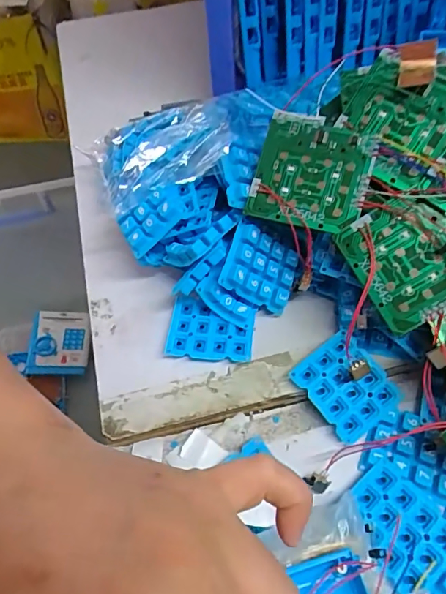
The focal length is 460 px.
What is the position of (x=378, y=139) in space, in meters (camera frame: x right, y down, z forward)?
(0.099, -0.100, 0.293)

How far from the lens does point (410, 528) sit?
265mm

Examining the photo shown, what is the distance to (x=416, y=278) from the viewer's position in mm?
275

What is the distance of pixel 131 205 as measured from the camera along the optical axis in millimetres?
329

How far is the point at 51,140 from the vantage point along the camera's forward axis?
157.3 cm

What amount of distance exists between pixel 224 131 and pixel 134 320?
15.1 centimetres

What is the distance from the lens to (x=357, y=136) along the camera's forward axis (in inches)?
11.65

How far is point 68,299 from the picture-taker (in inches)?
43.79

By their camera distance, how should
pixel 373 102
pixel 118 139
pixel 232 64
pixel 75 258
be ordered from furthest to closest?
pixel 75 258
pixel 232 64
pixel 118 139
pixel 373 102

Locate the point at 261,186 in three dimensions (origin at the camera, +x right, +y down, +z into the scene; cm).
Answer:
(2.6, -7.3, 30.5)

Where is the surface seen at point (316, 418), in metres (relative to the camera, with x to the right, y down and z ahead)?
(0.062, 0.081, 0.311)

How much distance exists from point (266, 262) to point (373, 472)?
151 mm

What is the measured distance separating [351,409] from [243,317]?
9.4 centimetres

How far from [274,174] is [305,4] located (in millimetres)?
217

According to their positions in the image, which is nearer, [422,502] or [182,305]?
[422,502]

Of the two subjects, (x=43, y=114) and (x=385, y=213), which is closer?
(x=385, y=213)

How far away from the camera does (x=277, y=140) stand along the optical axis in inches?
12.34

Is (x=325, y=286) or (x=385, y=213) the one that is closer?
(x=385, y=213)

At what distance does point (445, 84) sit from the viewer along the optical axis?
0.289 meters

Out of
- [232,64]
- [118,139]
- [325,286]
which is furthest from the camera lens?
[232,64]

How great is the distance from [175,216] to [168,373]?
108 mm

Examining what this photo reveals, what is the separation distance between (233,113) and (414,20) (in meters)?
0.221

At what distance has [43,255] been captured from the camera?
104.0 centimetres
